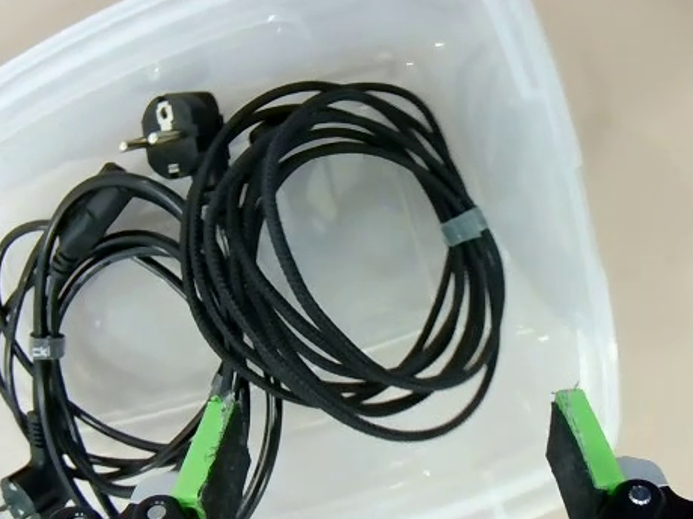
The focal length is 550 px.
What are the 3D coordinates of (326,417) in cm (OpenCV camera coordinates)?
(-1.2, 8.8, 29.7)

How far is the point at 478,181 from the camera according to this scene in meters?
0.26

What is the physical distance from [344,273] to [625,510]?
0.652 ft

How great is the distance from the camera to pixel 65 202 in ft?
0.74

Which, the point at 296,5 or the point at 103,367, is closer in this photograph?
the point at 296,5

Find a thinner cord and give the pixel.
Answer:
(68, 330)

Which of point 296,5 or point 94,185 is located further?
point 94,185

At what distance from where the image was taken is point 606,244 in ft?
0.89

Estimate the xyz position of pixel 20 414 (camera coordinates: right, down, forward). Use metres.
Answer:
(-0.186, 0.086, 0.262)

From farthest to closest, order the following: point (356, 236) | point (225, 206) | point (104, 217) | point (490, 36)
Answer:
point (356, 236), point (104, 217), point (225, 206), point (490, 36)

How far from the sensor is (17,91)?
159 mm

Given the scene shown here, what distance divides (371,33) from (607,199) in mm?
149

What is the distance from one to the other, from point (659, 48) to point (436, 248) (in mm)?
165

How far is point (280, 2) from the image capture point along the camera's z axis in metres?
0.17

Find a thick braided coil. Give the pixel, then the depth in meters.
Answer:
(341, 270), 0.270 meters

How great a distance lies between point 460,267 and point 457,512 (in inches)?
4.12

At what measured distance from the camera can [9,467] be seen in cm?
30.3

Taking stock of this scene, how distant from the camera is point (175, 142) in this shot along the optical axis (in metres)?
0.22

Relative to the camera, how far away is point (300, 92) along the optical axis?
238mm
